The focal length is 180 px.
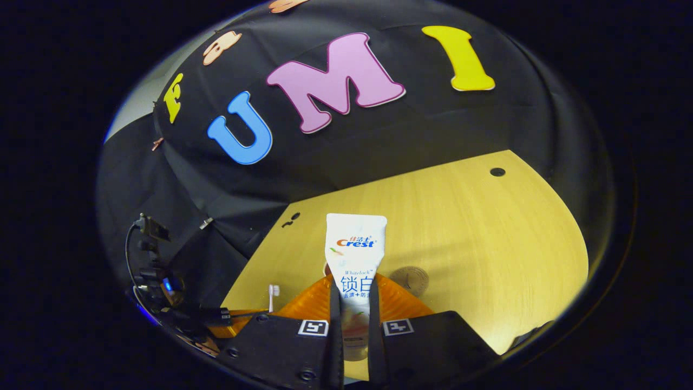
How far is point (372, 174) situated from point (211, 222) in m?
1.056

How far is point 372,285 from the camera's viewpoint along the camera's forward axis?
4.55 inches

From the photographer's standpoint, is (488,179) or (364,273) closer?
(364,273)

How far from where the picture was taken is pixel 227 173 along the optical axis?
802mm

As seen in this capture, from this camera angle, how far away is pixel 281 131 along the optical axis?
2.149 ft

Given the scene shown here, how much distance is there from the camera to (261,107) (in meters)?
0.567

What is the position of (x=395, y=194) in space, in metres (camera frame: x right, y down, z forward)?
(0.187, -0.023, 0.661)

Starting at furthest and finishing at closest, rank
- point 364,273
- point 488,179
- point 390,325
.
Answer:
point 488,179 → point 364,273 → point 390,325

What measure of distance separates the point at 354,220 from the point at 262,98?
2.389 feet

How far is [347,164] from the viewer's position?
0.748 m

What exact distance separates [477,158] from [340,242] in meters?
0.783

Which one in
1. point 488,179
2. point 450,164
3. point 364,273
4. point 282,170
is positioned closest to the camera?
point 364,273

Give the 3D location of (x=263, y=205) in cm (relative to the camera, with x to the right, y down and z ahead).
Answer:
(-49.1, 4.1, 93.2)

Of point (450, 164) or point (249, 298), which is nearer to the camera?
point (249, 298)

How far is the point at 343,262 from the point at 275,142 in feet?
2.419

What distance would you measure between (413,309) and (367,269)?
51mm

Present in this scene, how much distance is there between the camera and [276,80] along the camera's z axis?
0.479 m

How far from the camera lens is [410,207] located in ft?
1.839

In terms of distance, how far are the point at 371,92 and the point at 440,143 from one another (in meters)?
0.364

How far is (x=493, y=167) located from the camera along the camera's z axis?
1.668ft

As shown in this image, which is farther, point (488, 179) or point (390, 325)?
point (488, 179)

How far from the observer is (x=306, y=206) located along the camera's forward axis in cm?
89.3

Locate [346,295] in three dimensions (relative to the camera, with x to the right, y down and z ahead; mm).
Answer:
(-1, 82, 112)
